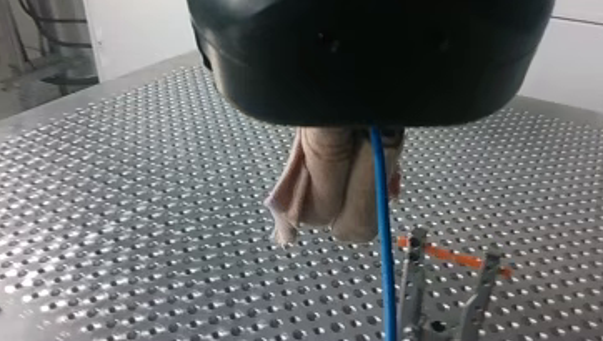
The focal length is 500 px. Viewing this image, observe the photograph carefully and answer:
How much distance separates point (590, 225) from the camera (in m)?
0.487

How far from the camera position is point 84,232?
0.456 metres

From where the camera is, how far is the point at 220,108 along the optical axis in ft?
2.310

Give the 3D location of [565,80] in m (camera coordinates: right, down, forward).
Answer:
(0.570, -0.194, 1.085)

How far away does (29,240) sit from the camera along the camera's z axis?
0.443 metres

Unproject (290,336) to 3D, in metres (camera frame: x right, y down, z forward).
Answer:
(-0.008, 0.119, 0.361)

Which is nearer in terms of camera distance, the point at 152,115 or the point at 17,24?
the point at 152,115

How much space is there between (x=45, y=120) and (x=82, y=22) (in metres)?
1.606

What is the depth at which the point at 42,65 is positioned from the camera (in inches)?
84.46

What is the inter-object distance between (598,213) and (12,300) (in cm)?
53.2

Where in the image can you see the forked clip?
(445, 316)

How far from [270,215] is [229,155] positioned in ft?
0.427

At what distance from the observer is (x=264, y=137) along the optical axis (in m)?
0.632

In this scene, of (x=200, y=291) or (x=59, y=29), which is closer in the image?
(x=200, y=291)

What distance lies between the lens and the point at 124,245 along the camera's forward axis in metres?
0.444

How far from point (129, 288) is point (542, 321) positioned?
0.317 meters

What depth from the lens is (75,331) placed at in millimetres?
359

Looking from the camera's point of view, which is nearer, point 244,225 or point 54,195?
point 244,225
